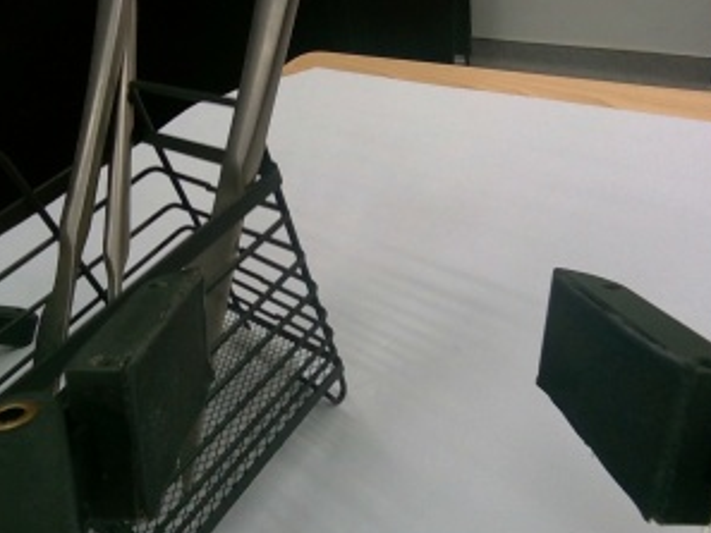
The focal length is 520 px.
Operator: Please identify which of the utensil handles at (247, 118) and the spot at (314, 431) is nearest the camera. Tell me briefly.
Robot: The utensil handles at (247, 118) is nearer.
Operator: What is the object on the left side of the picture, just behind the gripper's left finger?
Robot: It is a black wire basket with a mesh bottom.
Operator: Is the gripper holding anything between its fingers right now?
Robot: No, its fingers are open with nothing gripped between them.
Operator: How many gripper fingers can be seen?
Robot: Two
